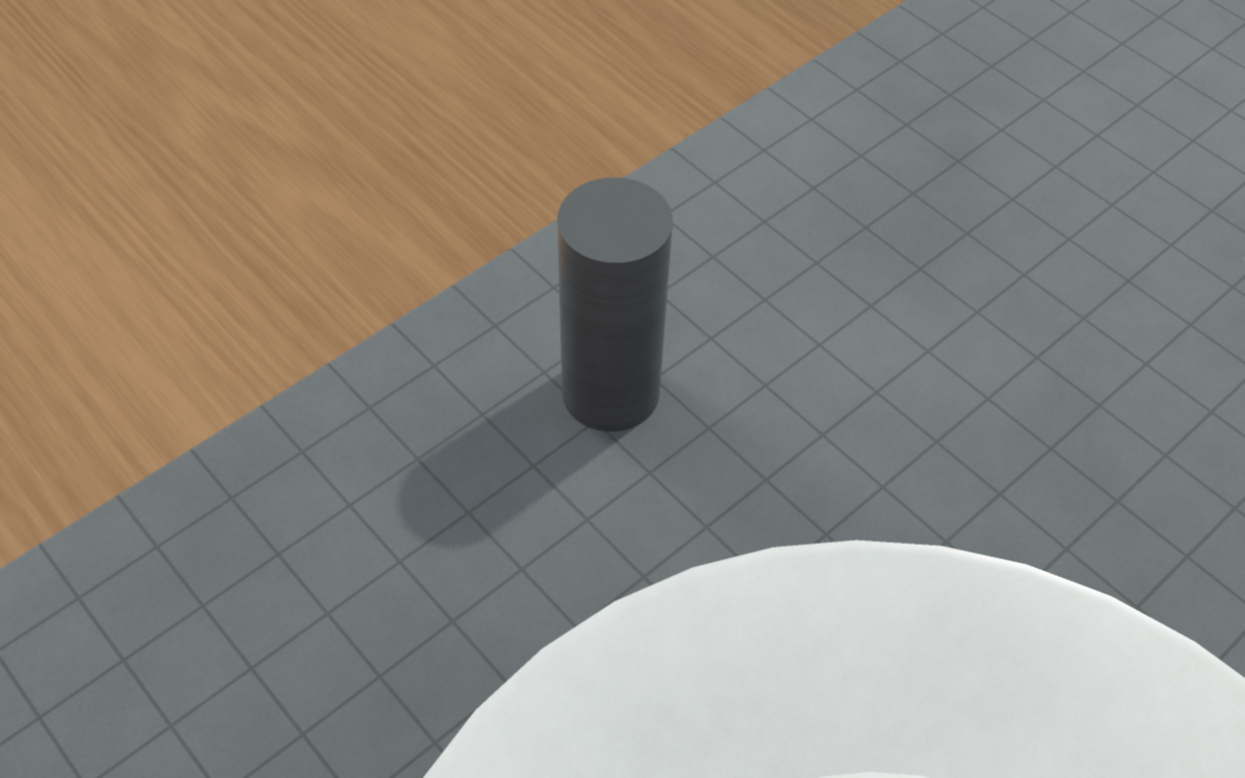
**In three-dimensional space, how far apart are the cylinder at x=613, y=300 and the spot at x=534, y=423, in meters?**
approximately 0.054 meters

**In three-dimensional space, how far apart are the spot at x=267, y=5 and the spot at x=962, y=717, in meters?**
approximately 1.253 meters

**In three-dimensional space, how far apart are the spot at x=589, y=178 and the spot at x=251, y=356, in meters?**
approximately 0.346 meters

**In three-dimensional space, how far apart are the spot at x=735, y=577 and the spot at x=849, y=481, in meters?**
approximately 0.052 meters

